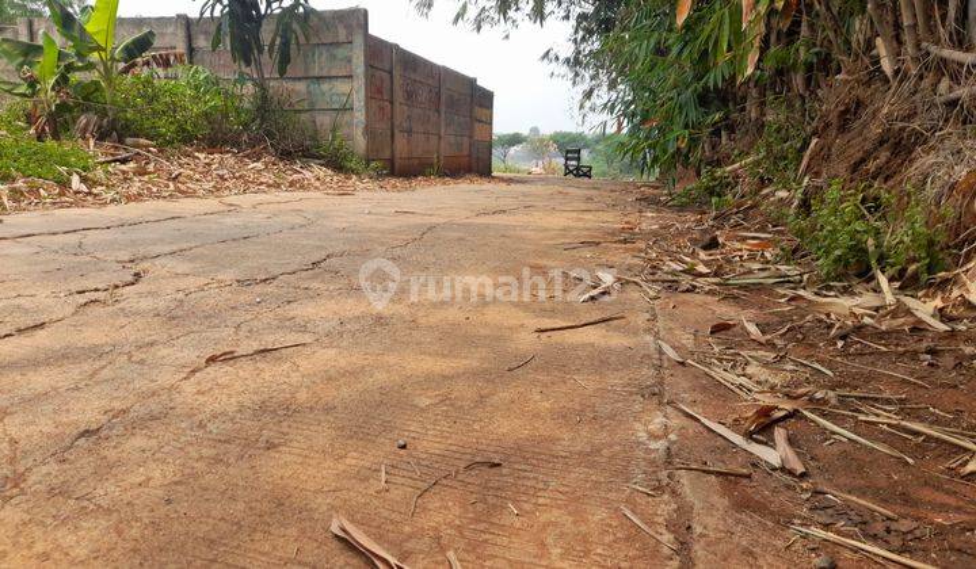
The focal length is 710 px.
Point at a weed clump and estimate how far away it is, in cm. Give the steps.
Pixel: (870, 233)
Endpoints: (792, 221), (945, 244)
Size in pixels = √((945 - 792)² + (244 - 221)²) = 155 px
Actual size ≈ 55.0 cm
Depth = focal length × actual size / size in pixels = 710 × 55.0 / 155 = 251.9 cm
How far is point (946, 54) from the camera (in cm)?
264.0
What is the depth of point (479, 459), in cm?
160.8
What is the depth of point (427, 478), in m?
1.56
